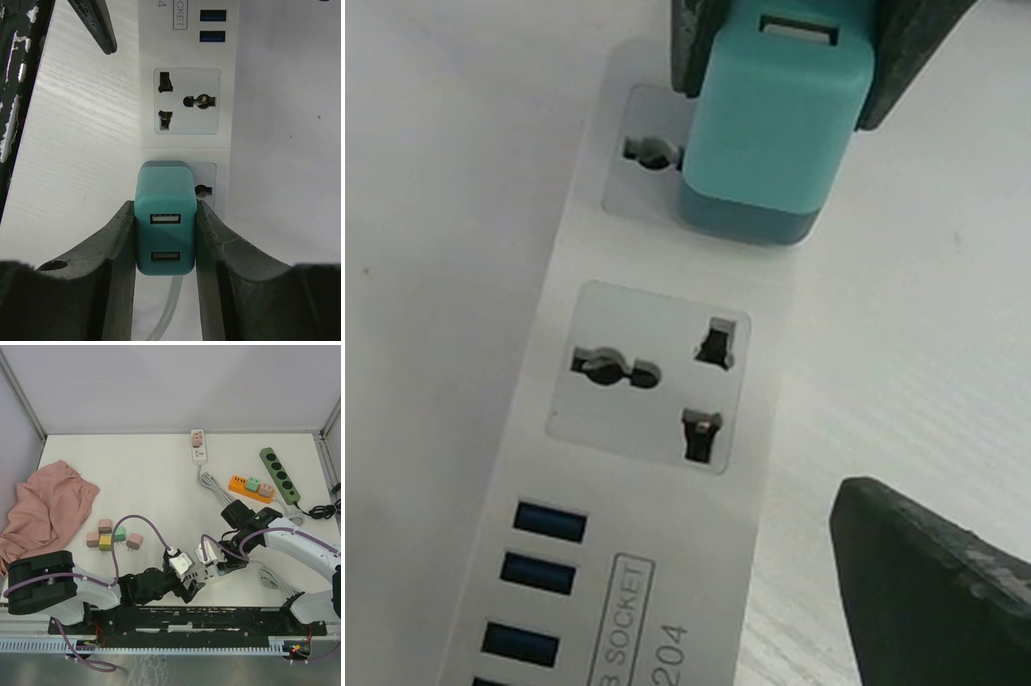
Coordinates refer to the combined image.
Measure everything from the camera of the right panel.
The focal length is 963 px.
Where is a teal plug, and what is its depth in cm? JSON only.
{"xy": [776, 94], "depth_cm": 15.3}
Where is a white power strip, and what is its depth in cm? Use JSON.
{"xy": [624, 582], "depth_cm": 16.6}
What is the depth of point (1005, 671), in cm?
9.2
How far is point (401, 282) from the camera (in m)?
0.221
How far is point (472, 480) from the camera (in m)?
0.203
